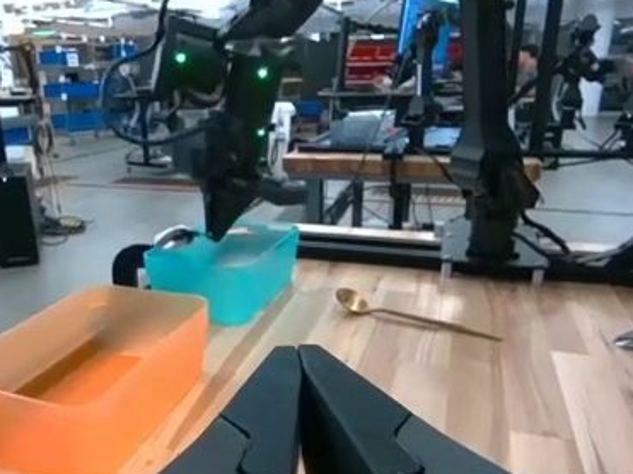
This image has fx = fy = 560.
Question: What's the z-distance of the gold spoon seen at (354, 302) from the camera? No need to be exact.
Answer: Around 0.61m.

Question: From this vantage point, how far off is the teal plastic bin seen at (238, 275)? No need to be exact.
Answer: Around 0.57m.

